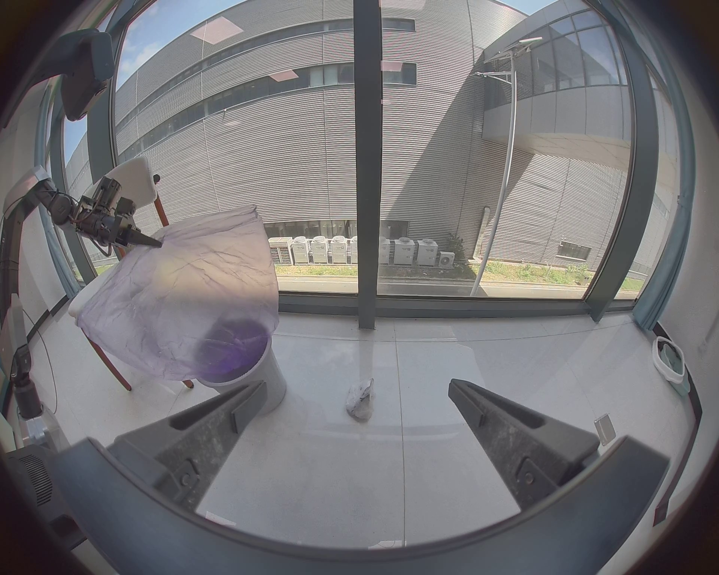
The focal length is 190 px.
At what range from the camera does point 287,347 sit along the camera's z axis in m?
0.697

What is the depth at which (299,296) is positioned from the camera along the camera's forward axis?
0.877m

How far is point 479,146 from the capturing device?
1.679ft

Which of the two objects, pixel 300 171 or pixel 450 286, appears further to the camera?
pixel 450 286

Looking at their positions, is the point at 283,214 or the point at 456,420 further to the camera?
the point at 283,214

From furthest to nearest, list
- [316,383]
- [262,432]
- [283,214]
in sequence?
1. [283,214]
2. [316,383]
3. [262,432]

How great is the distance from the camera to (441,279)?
2.669 feet

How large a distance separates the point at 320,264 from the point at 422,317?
492 mm

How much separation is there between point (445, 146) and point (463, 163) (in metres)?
0.085

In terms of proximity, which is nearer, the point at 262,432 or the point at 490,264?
the point at 262,432

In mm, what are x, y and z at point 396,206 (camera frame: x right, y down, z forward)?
(138, -293, 670)

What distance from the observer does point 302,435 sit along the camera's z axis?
1.459 feet

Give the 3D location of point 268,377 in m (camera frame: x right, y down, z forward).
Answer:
(-0.224, 0.224, 0.436)

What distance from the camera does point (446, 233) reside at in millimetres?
700

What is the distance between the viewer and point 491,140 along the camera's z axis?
1.611ft

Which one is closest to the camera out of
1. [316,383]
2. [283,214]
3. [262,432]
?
[262,432]

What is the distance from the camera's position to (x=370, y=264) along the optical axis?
0.597 m

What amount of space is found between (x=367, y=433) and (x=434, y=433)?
184 mm

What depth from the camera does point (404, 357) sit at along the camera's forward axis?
65.8cm

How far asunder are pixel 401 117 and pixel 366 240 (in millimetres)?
433

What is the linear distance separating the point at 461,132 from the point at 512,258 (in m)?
0.560

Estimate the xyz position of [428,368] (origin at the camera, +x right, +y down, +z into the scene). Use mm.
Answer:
(240, 276, 613)

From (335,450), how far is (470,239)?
84.9cm
